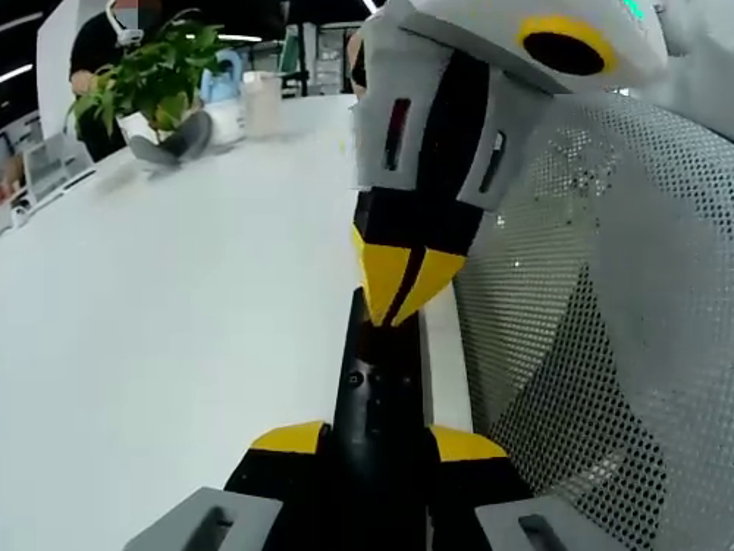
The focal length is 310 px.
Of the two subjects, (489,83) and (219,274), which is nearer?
(489,83)

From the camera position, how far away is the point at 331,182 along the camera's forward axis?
0.352 meters

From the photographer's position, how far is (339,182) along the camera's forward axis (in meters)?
0.352

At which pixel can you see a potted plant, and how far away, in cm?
(157,80), 40.1 cm

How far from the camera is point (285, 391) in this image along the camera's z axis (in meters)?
0.144

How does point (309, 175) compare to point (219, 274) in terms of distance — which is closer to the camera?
point (219, 274)

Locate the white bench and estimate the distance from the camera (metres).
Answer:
(131, 379), 0.140 metres

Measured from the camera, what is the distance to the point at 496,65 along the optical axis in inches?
3.34

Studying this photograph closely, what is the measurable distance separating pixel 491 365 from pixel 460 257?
8.3 centimetres

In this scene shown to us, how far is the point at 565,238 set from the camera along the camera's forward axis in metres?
0.158

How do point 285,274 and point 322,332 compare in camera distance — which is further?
point 285,274

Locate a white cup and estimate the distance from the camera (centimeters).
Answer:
(260, 102), 49.0 centimeters

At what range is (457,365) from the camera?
0.500 feet

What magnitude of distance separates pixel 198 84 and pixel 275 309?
1.816 feet

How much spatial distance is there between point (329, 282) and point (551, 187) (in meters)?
0.165

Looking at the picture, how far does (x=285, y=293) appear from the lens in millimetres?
202

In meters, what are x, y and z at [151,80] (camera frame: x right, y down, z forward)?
(-0.413, -0.365, 0.393)

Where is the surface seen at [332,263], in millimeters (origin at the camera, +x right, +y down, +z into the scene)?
(-25, -9, 227)

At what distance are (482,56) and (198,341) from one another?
20.1cm

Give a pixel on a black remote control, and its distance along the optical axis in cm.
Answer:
[378, 444], 9.7 cm

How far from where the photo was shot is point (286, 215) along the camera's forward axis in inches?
11.42

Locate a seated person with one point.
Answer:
[116,41]
